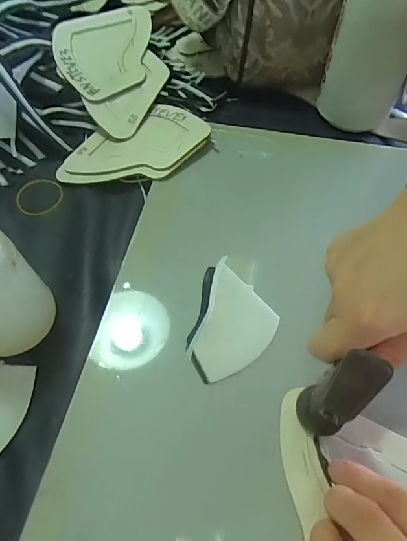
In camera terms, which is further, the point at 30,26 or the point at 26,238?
the point at 30,26

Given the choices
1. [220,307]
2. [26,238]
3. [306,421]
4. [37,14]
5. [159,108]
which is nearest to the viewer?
[306,421]

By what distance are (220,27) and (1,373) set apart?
421 mm

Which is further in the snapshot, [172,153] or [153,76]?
[153,76]

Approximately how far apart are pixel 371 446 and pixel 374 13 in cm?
36.8

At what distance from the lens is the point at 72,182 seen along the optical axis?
1.265 ft

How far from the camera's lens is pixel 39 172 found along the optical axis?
401 mm

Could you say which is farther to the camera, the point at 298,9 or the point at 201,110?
the point at 201,110

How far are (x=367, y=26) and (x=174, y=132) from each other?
0.21m

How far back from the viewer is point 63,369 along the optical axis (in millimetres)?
298

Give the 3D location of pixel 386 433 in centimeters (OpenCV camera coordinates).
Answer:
(11.5, 10.3, 25.0)

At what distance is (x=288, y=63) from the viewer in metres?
0.44

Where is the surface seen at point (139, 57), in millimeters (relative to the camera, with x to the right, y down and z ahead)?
(-69, -230, 430)

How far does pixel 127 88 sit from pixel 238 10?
13.7 centimetres

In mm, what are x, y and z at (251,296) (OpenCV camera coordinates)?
(36, 20, 304)

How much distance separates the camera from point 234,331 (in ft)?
0.95

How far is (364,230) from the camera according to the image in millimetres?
237

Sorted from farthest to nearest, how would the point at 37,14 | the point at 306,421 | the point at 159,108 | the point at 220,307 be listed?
1. the point at 37,14
2. the point at 159,108
3. the point at 220,307
4. the point at 306,421

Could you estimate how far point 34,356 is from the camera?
0.988ft

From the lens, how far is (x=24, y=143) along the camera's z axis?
0.41 m

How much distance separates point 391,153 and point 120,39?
31.4 centimetres

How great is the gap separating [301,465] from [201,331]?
0.11m

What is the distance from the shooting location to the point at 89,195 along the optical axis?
0.39 meters
